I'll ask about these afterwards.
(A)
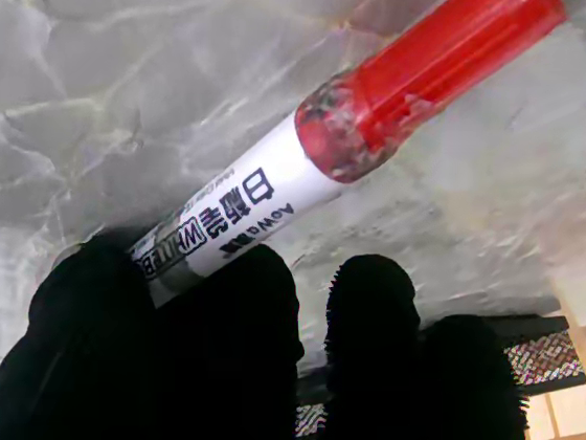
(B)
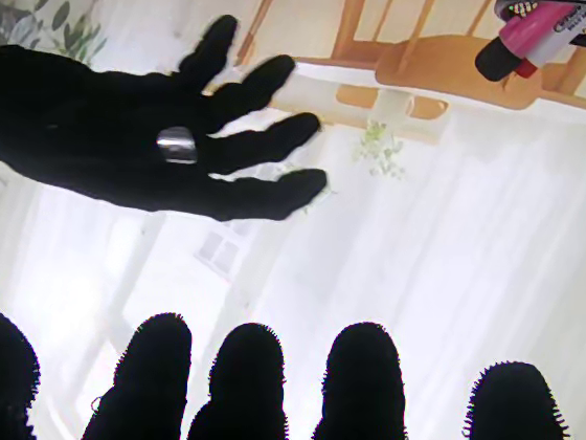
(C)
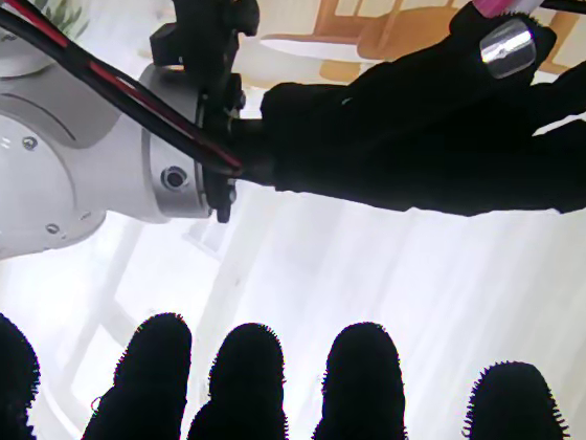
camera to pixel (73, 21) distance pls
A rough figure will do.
101 centimeters
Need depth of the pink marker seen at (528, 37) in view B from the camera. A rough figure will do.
27 centimeters
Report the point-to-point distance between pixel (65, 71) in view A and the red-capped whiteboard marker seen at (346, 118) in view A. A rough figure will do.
4 centimeters
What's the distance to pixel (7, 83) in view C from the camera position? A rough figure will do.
25 centimeters
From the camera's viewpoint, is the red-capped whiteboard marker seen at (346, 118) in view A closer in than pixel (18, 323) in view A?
yes
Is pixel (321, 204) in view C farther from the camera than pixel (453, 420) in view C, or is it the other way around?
pixel (321, 204) in view C
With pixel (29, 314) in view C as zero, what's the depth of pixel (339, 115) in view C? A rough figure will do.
-72 centimeters
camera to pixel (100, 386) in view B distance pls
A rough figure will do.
83 centimeters
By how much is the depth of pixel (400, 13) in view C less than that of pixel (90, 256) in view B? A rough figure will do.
30 centimeters
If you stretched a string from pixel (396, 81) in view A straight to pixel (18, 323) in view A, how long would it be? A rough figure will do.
13 centimeters
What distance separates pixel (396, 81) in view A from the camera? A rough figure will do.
7 centimeters
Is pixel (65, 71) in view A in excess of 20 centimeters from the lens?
no
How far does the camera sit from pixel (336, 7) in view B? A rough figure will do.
71 centimeters
